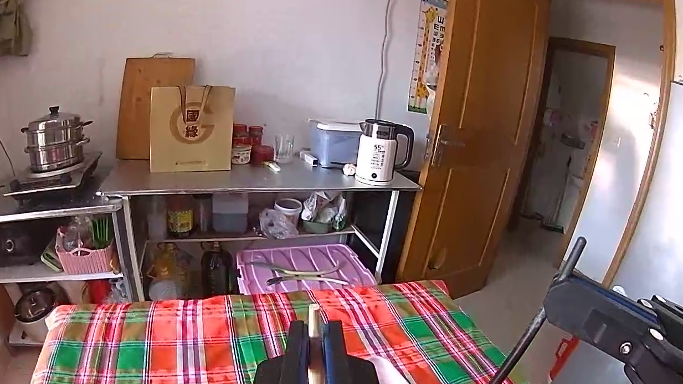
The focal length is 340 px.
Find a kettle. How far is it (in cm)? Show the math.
Pixel: (375, 165)
Edge pixels: (382, 184), (387, 120)
Span in the image = √((387 − 382)² + (184 − 120)²) = 64 px
Actual span ≈ 24.3 cm
Depth = focal length × actual span ÷ span in the image = 340 × 24.3 ÷ 64 = 129.1 cm
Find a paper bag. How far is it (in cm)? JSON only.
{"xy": [190, 120], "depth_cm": 110.6}
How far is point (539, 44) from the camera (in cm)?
131.2
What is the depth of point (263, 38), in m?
1.288
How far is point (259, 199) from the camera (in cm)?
156.8
